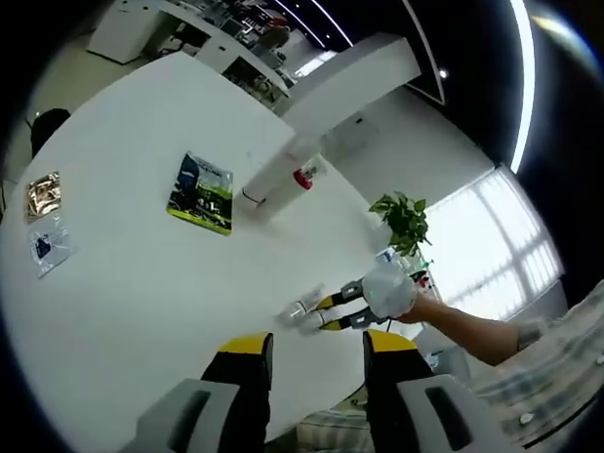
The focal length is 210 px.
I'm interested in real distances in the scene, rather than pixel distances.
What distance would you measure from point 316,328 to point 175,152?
0.43 meters

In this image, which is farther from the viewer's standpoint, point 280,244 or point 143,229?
point 280,244

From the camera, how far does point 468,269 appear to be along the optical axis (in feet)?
5.85

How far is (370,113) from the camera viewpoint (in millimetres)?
3191

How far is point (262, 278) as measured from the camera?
0.33 m

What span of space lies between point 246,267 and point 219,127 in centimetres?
38.7

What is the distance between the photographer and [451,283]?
1.88m

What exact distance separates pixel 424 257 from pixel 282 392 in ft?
8.14

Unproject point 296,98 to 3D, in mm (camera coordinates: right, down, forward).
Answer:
(-107, -1757, 2432)

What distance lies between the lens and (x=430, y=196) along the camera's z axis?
7.511 ft

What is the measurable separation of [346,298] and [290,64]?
5.76m

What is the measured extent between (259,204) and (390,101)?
3.84 meters

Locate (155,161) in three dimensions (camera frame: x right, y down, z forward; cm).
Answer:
(-24.2, -11.0, 26.5)

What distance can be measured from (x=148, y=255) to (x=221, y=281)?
0.11 metres

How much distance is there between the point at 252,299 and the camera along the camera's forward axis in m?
0.29

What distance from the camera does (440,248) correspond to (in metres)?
2.08

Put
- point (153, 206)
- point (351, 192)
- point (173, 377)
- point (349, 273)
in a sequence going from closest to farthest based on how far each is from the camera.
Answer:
point (173, 377) < point (153, 206) < point (349, 273) < point (351, 192)

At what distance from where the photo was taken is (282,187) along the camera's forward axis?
0.37 metres

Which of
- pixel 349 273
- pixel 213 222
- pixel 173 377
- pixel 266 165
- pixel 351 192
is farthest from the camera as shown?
pixel 351 192

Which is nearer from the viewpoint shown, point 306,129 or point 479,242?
point 479,242

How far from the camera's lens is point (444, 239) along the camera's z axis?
6.818 ft

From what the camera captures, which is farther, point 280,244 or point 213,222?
point 280,244

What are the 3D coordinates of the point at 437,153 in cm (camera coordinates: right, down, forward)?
(189.1, -107.1, 233.5)
